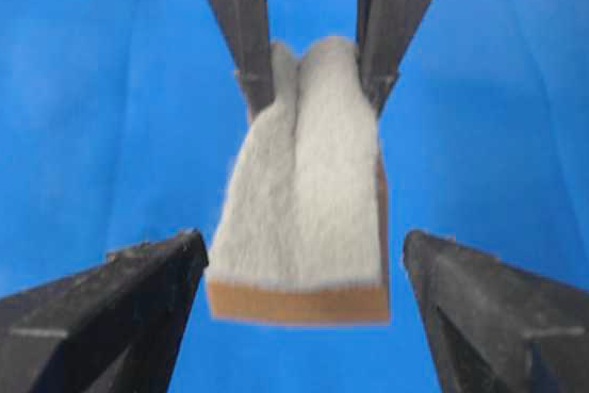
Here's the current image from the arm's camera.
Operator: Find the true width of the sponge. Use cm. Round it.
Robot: 5
